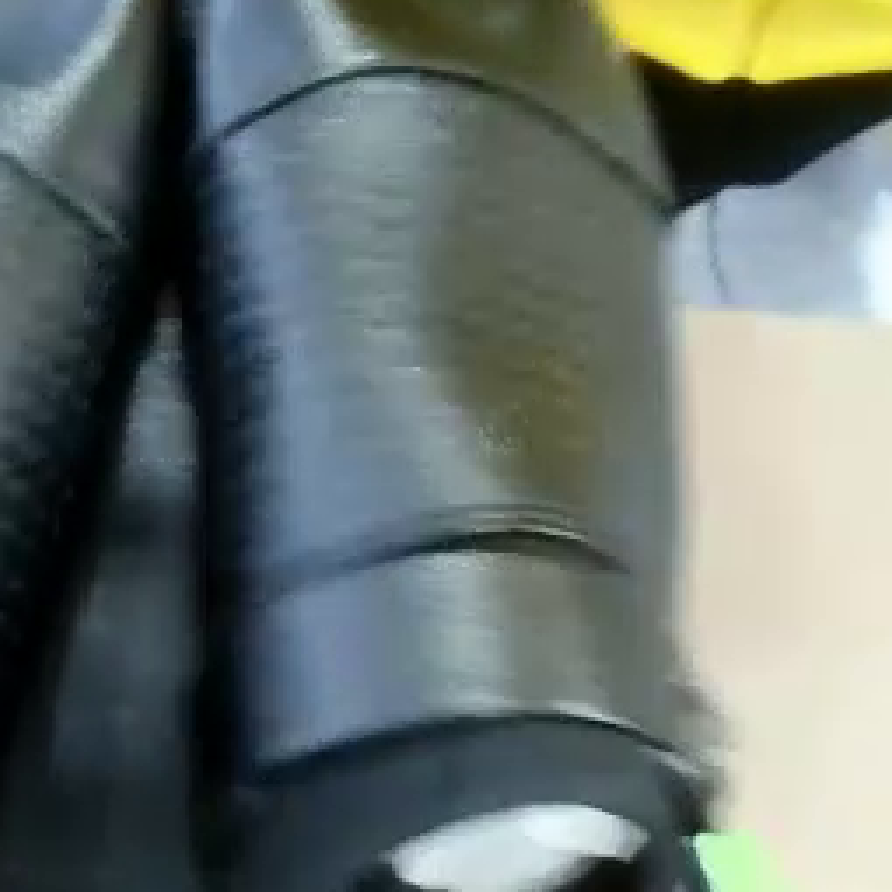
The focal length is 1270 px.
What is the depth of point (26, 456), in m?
0.179
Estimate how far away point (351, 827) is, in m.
0.145
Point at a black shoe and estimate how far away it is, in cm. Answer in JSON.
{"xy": [428, 313], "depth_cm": 17.2}
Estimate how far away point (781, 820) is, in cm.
32.9
